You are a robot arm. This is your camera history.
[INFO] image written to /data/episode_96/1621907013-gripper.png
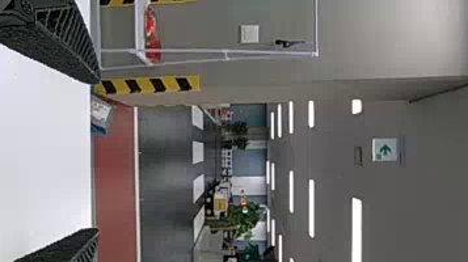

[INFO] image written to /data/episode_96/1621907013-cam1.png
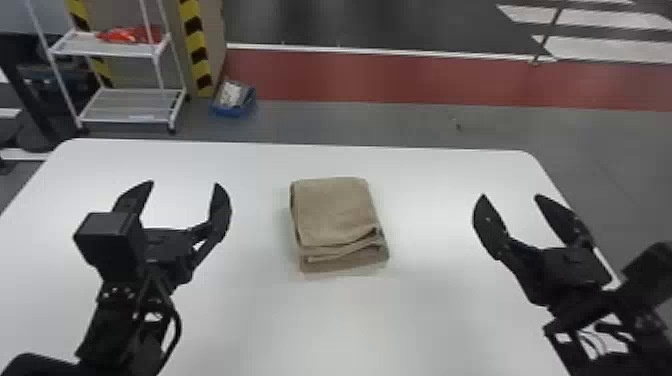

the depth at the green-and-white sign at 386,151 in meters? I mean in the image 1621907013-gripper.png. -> I'd estimate 2.80 meters.
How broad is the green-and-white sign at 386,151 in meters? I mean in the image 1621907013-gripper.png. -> 0.22 meters
